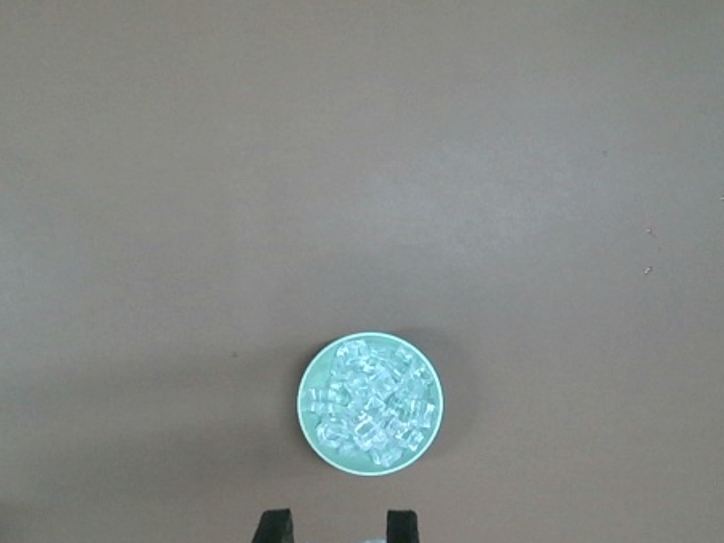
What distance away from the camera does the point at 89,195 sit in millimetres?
619

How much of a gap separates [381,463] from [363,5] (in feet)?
1.428

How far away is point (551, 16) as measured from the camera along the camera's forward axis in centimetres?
60.9

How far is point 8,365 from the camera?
62.2 cm

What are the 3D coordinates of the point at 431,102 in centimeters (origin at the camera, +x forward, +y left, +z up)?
(61.2, -6.7, 16.3)

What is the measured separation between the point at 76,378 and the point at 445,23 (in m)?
0.503

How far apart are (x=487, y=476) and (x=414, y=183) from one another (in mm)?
302

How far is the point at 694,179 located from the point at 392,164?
0.977 ft

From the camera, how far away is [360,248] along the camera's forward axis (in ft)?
2.015

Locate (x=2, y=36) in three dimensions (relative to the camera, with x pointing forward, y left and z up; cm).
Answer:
(61.9, 34.5, 22.5)

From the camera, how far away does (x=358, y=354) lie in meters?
0.576

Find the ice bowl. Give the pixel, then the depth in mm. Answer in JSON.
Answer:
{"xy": [371, 402], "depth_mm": 576}

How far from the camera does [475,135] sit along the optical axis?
611 millimetres

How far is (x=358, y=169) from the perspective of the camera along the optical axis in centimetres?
61.4

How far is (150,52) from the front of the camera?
24.27 inches
